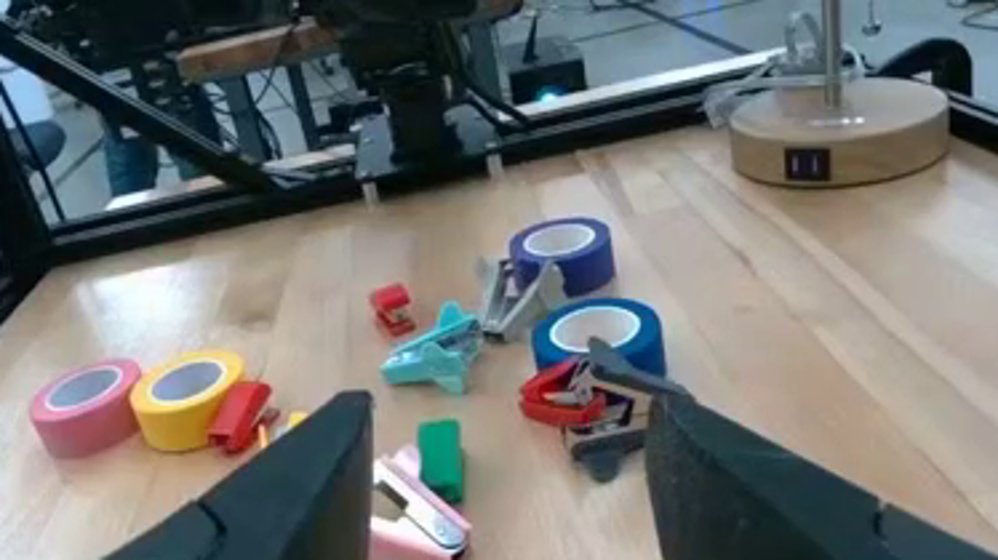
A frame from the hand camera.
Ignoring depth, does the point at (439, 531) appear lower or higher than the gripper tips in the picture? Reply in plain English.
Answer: The point at (439, 531) is lower in the picture.
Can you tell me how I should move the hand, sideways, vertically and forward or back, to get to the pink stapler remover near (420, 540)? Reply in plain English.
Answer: 17 millimetres to the left, 149 millimetres down and 177 millimetres forward in the hand's frame.
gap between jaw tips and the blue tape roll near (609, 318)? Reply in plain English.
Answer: Around 306 millimetres to the blue tape roll near (609, 318).
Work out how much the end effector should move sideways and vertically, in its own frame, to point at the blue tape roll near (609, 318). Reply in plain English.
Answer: Aligning the claw with the blue tape roll near (609, 318) in the end effector's frame takes 70 millimetres to the right and 102 millimetres down.
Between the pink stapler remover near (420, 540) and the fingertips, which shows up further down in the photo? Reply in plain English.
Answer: The pink stapler remover near (420, 540) is further down in the photo.
